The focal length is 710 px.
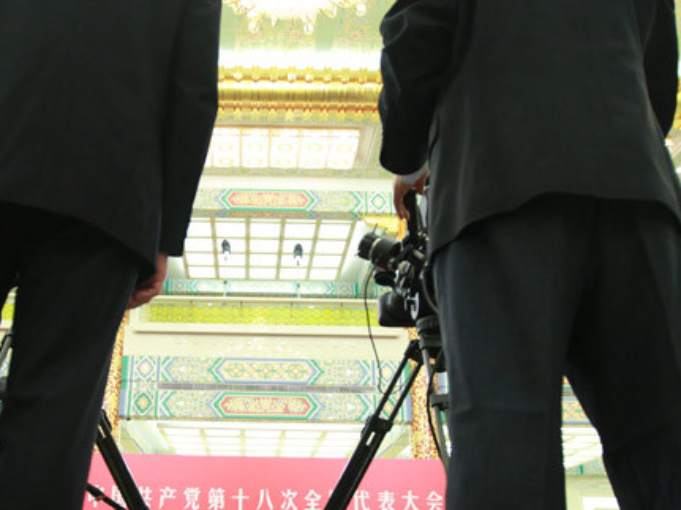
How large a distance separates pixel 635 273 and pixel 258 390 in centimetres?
878

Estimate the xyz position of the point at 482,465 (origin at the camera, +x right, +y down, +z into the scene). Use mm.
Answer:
(151, 228, 769)

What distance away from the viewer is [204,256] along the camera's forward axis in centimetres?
1159

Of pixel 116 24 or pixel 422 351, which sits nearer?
pixel 116 24

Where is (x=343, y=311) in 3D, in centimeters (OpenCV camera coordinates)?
(2, 101, 1238)

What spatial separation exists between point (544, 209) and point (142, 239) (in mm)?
473

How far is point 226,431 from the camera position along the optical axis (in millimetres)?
12291

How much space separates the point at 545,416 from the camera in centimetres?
79

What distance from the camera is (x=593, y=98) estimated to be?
3.00 feet

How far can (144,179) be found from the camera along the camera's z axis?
875 millimetres

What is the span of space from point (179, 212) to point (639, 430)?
635 mm

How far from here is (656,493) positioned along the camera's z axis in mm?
834

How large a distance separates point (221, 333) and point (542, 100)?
9.13 metres

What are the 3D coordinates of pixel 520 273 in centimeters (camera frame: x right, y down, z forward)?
(20, 2, 83)

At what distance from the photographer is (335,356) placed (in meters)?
9.85

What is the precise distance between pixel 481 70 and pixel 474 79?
0.04 feet

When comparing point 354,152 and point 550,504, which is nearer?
point 550,504

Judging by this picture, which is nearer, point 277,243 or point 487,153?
point 487,153

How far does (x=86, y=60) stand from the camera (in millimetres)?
862

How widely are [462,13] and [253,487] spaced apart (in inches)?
310

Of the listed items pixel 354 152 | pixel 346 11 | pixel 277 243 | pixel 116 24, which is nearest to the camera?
pixel 116 24

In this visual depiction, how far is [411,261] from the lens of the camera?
1.45 meters

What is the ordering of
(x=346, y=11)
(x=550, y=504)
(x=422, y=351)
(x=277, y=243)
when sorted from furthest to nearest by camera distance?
(x=277, y=243) > (x=346, y=11) > (x=422, y=351) > (x=550, y=504)
